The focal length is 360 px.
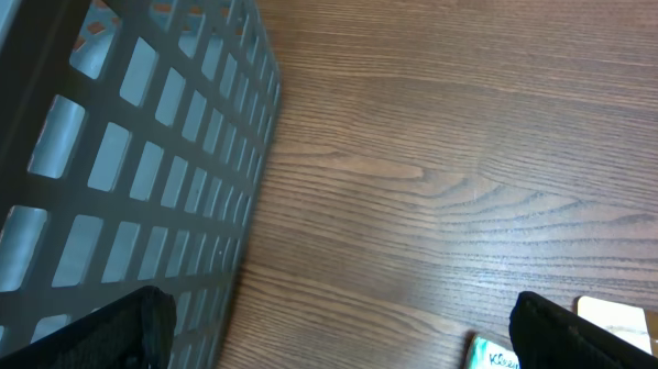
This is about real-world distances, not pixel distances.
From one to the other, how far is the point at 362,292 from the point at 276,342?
0.288ft

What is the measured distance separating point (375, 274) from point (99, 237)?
0.221m

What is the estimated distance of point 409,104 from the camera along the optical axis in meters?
0.342

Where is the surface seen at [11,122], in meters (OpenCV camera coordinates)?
(-0.094, -0.018, 0.107)

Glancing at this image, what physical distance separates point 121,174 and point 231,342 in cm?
22.3

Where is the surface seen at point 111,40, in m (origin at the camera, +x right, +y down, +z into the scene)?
(-0.086, -0.057, 0.141)

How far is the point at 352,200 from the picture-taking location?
33.1cm

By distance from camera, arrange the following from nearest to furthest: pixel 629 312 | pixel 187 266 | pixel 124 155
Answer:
pixel 124 155 < pixel 187 266 < pixel 629 312

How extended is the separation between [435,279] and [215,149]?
0.676 feet

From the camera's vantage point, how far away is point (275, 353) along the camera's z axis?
1.033 feet

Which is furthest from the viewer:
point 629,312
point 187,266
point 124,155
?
point 629,312

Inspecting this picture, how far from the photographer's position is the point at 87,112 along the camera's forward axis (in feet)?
0.432

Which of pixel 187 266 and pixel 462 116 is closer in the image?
pixel 187 266

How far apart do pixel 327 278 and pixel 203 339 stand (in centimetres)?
11.1

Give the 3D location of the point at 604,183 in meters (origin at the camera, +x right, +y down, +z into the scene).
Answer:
(0.233, 0.000, 0.293)

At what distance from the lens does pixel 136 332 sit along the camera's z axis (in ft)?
0.279

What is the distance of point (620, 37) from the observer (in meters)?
0.317

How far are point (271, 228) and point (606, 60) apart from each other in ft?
1.133

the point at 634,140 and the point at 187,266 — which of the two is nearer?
the point at 187,266

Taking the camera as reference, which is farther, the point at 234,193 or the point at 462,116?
the point at 462,116

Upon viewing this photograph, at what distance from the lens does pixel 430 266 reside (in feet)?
1.004

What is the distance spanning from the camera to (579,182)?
11.71 inches

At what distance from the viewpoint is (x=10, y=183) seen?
11.0 centimetres
